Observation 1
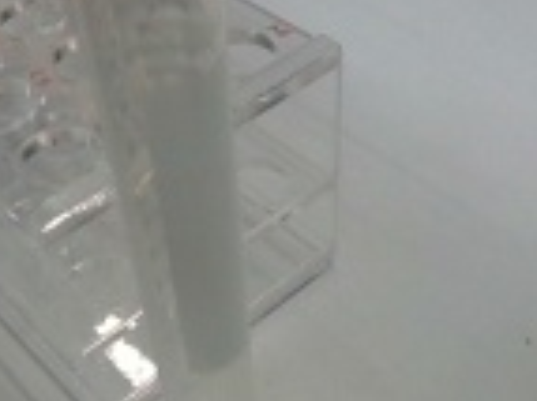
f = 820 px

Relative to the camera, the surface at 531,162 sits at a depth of 25.6 cm.
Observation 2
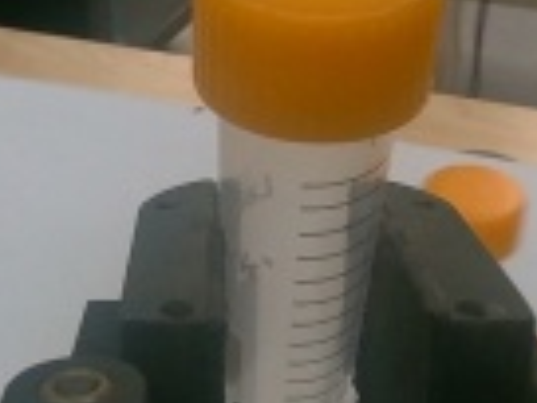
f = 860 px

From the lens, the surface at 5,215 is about 38.5 cm away.
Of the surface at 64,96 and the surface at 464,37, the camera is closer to the surface at 64,96.
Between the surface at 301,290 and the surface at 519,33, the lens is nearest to the surface at 301,290.
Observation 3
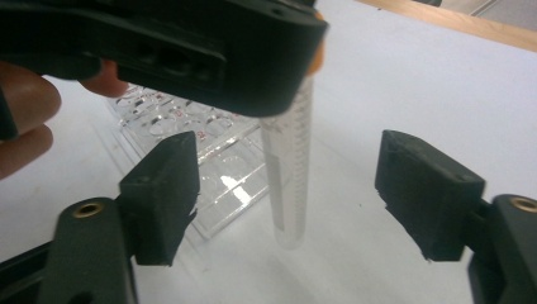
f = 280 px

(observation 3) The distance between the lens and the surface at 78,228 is 6.1 cm.
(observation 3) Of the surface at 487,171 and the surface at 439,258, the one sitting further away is the surface at 487,171.
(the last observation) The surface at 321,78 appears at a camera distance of 29.4 cm.
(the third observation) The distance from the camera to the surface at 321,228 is 18.5 cm.
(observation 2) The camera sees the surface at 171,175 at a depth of 41.6 cm.
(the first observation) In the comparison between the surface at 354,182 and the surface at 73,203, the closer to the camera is the surface at 73,203.
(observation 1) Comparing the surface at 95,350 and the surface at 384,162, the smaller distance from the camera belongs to the surface at 95,350.
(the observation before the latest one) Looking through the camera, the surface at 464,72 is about 163.0 cm away.
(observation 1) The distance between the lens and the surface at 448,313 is 21.8 cm.
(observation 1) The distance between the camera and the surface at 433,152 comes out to 26.2 cm.
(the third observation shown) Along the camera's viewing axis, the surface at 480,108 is 24.8 cm out.
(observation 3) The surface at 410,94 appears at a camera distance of 26.7 cm.
